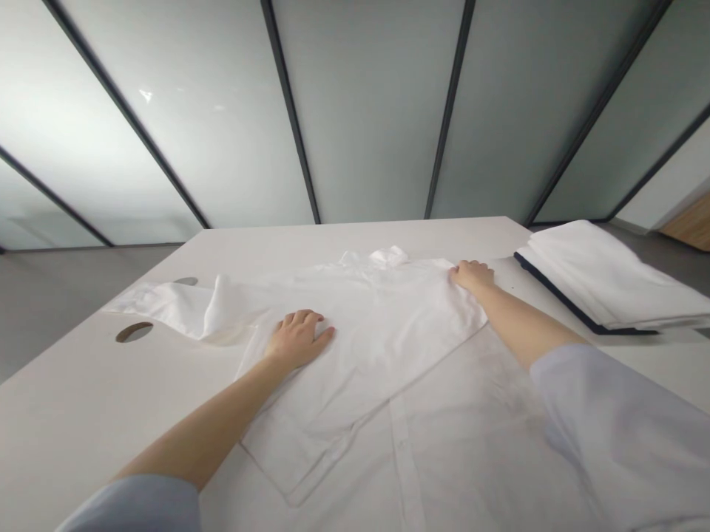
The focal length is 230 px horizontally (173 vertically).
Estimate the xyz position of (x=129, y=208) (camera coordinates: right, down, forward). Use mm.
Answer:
(-1868, -635, 1990)

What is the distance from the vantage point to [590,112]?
1.428 metres

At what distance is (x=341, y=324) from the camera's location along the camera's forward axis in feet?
1.490

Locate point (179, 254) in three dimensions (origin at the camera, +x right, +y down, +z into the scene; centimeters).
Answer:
(-55.9, -4.6, 76.1)

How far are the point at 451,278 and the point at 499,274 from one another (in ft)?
0.467

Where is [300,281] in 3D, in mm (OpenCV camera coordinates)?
(-136, 53, 591)

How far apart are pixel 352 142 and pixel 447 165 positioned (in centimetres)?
76.0

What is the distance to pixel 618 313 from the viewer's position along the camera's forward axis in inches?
14.70

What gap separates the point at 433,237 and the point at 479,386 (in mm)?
579

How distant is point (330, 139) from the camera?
1678 mm

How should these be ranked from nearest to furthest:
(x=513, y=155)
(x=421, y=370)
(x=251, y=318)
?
(x=421, y=370), (x=251, y=318), (x=513, y=155)

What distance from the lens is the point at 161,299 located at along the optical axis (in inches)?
21.78

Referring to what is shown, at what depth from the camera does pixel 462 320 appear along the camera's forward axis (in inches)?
17.57

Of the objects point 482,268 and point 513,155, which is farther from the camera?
point 513,155

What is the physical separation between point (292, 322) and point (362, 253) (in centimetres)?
34.1

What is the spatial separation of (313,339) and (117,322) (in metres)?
0.456

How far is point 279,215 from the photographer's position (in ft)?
6.549

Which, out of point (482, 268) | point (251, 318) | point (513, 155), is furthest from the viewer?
point (513, 155)

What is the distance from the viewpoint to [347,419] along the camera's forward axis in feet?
1.004

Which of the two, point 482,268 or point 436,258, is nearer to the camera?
point 482,268

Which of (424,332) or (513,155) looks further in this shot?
(513,155)

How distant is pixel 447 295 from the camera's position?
0.510 meters

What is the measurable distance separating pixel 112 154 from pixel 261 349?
2281mm
